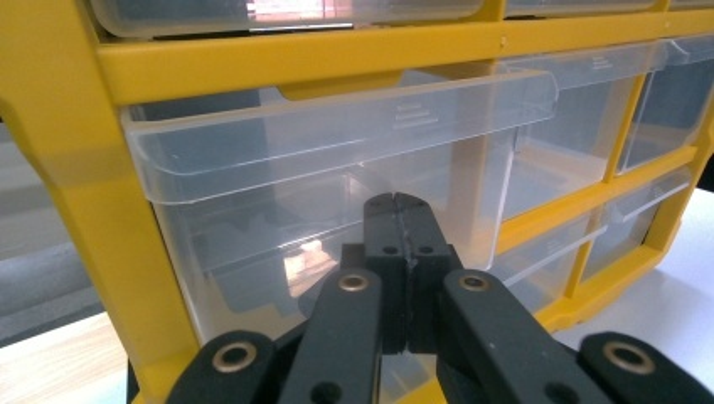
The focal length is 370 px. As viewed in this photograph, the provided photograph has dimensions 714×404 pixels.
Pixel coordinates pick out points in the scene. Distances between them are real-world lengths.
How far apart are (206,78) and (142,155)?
2.3 centimetres

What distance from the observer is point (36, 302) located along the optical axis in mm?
1203

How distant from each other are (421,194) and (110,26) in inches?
4.31

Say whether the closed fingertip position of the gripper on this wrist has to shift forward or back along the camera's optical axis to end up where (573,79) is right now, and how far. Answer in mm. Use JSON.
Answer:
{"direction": "forward", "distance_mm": 40}

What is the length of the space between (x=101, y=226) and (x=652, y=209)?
378 millimetres

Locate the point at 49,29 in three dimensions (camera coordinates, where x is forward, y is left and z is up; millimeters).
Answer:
(63, 54, 30)

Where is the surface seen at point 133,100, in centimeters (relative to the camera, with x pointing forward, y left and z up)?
(7.7, 4.8, 2.2)

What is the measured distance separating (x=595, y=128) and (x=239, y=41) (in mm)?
191

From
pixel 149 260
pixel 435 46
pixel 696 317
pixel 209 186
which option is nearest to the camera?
pixel 209 186

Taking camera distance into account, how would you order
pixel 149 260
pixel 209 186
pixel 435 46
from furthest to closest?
pixel 435 46 → pixel 149 260 → pixel 209 186

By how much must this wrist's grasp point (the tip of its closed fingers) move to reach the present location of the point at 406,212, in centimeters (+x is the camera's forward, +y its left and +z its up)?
(0.4, -0.6, 0.4)

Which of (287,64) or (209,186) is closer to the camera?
(209,186)

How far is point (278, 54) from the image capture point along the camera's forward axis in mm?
90

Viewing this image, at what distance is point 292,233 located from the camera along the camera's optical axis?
103mm

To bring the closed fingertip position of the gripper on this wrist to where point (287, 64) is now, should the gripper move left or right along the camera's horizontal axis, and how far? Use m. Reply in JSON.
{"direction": "left", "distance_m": 0.027}

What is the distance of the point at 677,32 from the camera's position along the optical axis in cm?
19.1

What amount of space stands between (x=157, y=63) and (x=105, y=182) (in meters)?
0.028

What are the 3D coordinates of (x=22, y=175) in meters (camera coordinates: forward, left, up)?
(1.024, 0.946, 0.074)

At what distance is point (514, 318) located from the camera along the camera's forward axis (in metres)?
0.065

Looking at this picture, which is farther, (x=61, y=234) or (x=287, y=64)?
(x=61, y=234)

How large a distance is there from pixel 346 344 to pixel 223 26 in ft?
0.254

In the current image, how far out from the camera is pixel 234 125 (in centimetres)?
6.8

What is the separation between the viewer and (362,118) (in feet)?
0.269

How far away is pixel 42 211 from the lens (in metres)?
1.081

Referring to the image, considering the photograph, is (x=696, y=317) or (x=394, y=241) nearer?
(x=394, y=241)

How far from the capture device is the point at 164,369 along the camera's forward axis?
0.338 ft

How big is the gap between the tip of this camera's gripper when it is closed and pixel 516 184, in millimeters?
98
